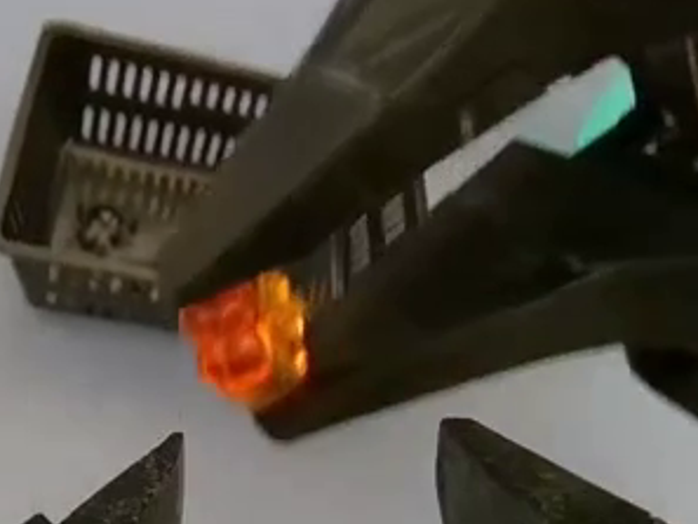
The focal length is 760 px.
Question: Figure out whether the surface at (43, 287) or the surface at (426, 10) is nearer the camera.
Answer: The surface at (426, 10)

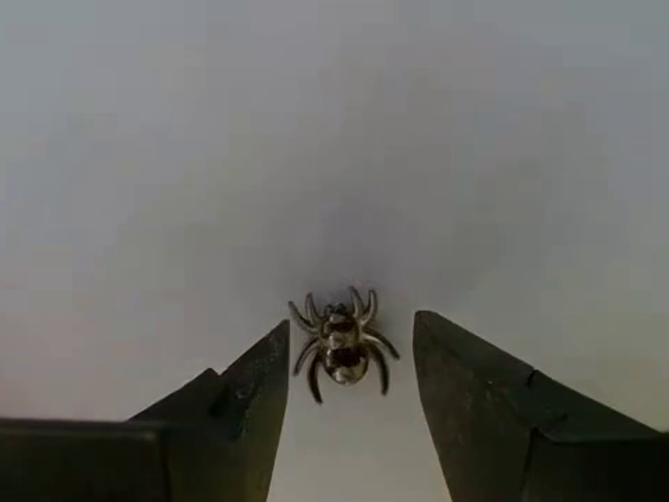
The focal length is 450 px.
Question: Figure out whether the surface at (404, 453) or the surface at (328, 109) is nearer the camera.
Answer: The surface at (328, 109)

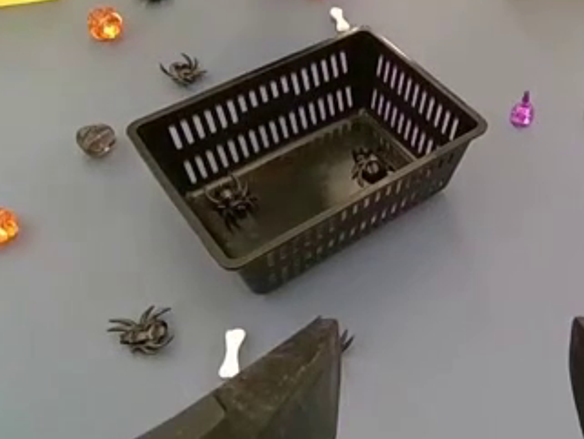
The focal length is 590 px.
Question: Figure out whether the surface at (417, 352) or the surface at (119, 19) is nearer the camera.
Answer: The surface at (417, 352)

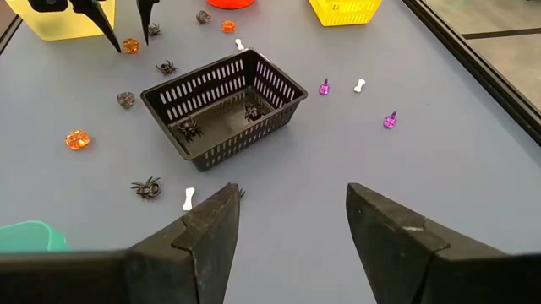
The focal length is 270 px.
Question: Figure out whether the surface at (54, 219) or the surface at (191, 131) is nearer the camera.
Answer: The surface at (54, 219)

